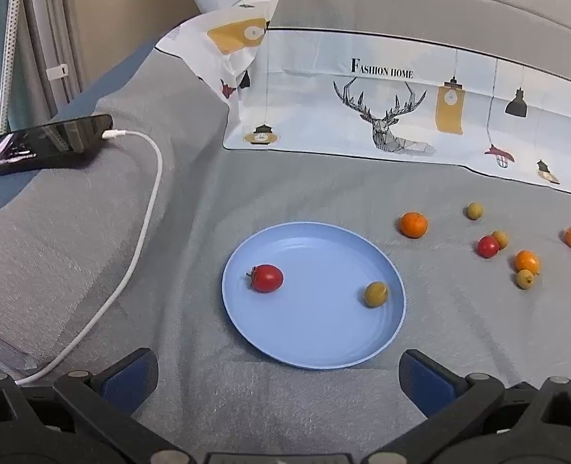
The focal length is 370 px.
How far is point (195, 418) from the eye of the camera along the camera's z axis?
11.60 inches

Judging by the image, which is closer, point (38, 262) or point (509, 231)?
point (38, 262)

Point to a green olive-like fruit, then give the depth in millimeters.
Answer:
[375,294], 385 millimeters

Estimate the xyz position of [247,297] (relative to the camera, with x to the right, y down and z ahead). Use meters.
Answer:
(-0.041, 0.070, 0.388)

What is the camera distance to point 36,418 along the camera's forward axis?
0.061 m

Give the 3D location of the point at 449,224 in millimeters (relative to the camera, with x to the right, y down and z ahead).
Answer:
(247, -15, 520)

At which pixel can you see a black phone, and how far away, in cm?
(43, 145), 29.4 cm

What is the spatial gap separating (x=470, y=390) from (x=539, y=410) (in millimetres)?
21

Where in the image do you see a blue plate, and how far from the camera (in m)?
[316,344], 0.358 m

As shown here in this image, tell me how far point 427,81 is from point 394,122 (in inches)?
4.59

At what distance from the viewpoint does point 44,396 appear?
7.7 centimetres

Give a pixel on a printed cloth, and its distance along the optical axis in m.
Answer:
(440, 119), 0.715 m

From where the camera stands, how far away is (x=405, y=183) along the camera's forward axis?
0.582 meters

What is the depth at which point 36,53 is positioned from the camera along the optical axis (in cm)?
63.2

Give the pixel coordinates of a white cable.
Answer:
(143,230)

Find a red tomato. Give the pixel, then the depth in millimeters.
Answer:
[266,277], 390 millimeters

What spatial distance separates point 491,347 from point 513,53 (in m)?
0.624

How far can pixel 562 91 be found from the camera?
628mm

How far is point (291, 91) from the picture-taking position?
70.8 cm

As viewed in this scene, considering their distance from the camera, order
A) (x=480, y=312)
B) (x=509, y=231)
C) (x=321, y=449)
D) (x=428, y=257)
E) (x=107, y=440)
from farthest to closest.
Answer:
(x=509, y=231)
(x=428, y=257)
(x=480, y=312)
(x=321, y=449)
(x=107, y=440)

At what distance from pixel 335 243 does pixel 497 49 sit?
57.7 centimetres

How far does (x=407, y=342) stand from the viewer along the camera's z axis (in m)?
0.371

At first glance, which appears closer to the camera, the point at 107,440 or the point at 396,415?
the point at 107,440
